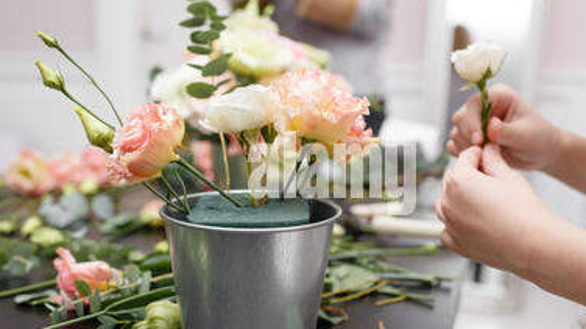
length the bucket rim please
I need it in cm. Number only.
13.0
what is distance of the bucket rim to the camera
I need it in cm. Number only.
66.3
